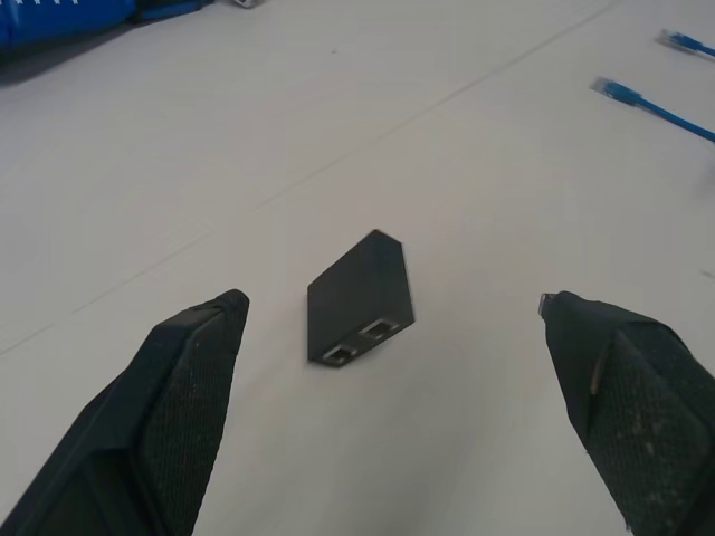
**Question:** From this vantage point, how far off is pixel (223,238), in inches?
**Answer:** about 10.1in

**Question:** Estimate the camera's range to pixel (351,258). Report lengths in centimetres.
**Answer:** about 20.1cm

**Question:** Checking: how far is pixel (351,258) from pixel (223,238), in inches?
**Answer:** about 3.7in

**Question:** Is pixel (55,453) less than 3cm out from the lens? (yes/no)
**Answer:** no

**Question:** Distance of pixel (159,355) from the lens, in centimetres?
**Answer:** about 6.8cm

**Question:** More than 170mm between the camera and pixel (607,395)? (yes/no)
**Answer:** no

